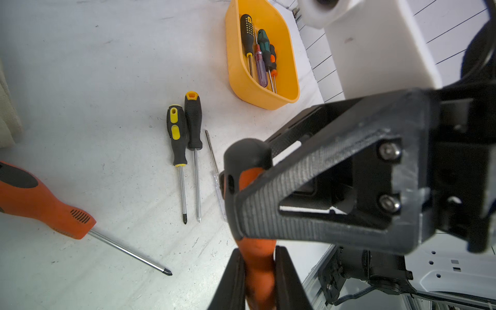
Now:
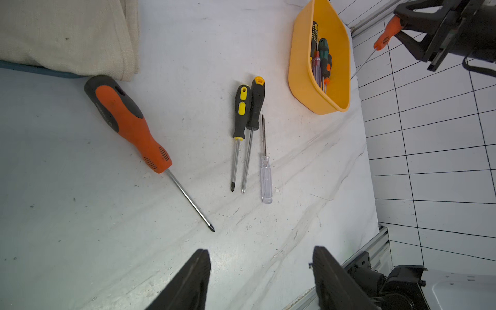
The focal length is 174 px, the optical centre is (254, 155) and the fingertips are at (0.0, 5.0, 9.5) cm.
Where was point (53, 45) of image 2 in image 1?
out of view
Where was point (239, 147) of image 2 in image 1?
[183, 173]
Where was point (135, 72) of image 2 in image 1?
[17, 131]
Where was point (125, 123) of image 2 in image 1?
[10, 200]
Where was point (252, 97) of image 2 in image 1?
[186, 116]
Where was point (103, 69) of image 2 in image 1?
out of view
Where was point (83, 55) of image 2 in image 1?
out of view
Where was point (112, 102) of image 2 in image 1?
out of view
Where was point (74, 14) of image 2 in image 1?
out of view
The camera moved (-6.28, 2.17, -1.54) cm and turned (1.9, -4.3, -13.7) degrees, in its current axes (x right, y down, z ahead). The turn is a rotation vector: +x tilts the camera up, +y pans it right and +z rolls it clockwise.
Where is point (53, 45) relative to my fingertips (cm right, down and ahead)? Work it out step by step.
Match in image 1: out of view, so can't triangulate
Estimated depth: about 14.8 cm
Right of the camera: about -17.1 cm
Down from the camera: about -8.7 cm
Offset = (right, down, depth) - fingertips = (-17.1, -8.7, 14.8) - (0.0, 5.0, 9.5) = (-17.1, -13.7, 5.3) cm
Between the fingers? no
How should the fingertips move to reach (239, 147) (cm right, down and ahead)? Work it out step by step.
Match in image 1: (183, 173)
Lens distortion: small
With the camera's turn undone = (183, 173) rotated by (-1.9, 4.3, 13.7) degrees = (195, 163)
Parallax in x = 195 - 239 = -44 px
Pixels from centre = 195 - 254 = -59 px
Depth = (focal length * move right - pixels from centre * move ahead) / parallax = (174 * (-6.28) - (-59) * (-1.54)) / (-44) = (-1092.72 - 90.86) / (-44) = -1183.58 / (-44) = 26.9 cm
Right of the camera: about -2.4 cm
Down from the camera: about -1.1 cm
Offset = (right, down, depth) - fingertips = (-2.4, -1.1, 26.9) - (0.0, 5.0, 9.5) = (-2.4, -6.1, 17.4) cm
Between the fingers? no
